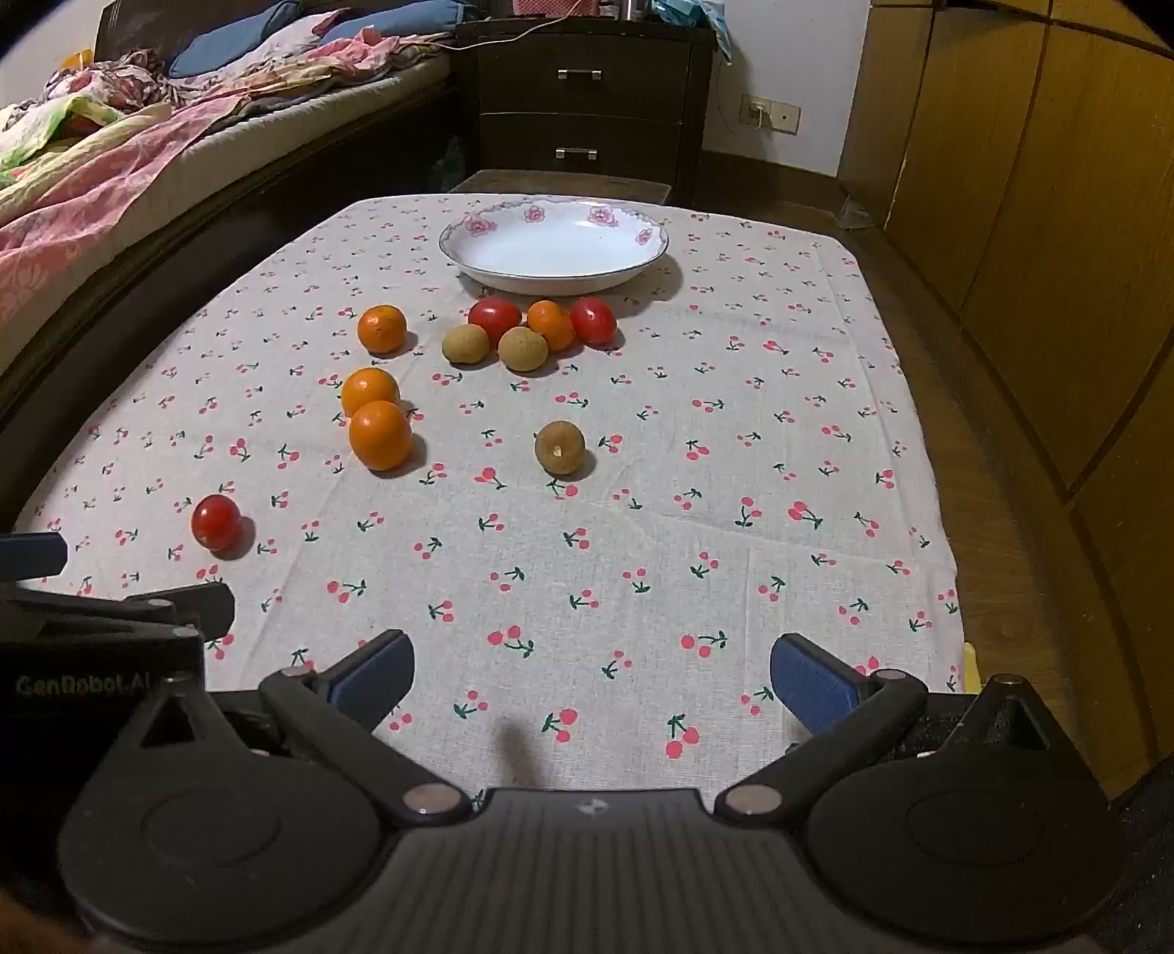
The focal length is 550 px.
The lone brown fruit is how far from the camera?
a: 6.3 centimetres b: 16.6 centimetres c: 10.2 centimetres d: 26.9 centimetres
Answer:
d
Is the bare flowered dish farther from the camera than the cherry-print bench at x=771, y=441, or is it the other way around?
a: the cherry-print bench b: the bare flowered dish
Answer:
b
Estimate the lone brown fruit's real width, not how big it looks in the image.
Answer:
2.6 centimetres.
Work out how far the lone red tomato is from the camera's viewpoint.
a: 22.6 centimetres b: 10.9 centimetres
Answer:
a
